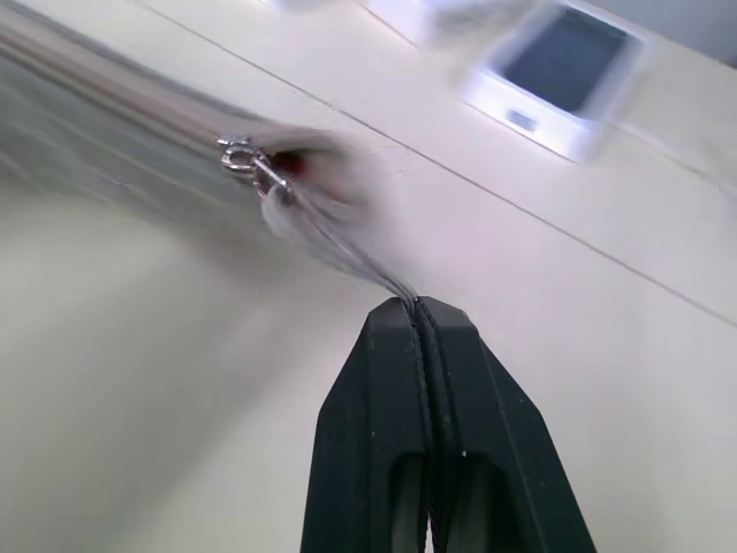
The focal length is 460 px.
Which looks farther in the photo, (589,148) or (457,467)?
(589,148)

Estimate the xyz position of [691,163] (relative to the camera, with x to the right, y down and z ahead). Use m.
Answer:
(0.251, -0.087, 0.342)

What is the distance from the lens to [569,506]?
5.5 centimetres

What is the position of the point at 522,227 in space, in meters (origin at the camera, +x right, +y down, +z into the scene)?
(0.093, -0.028, 0.262)

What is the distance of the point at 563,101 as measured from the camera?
0.332 metres

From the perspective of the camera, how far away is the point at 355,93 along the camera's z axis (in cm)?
30.4

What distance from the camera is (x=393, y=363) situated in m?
0.069

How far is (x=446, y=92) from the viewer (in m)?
0.319

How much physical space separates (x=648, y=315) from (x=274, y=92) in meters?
0.254

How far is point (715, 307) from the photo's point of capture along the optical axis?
0.850ft

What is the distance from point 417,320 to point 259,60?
28.1 cm

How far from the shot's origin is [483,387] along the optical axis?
0.065m

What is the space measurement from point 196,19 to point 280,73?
0.079 metres

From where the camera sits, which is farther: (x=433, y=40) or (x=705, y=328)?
(x=433, y=40)

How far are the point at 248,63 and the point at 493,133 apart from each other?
17.0cm

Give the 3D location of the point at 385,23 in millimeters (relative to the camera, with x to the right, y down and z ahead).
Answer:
(18, -201, 357)

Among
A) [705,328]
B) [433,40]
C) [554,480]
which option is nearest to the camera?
[554,480]

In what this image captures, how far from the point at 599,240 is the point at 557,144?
81 millimetres

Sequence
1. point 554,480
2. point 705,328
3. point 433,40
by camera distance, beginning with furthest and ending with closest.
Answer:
1. point 433,40
2. point 705,328
3. point 554,480

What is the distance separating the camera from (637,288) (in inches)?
9.98

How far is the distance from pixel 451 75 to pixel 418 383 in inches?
12.30

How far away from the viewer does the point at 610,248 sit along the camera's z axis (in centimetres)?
26.9
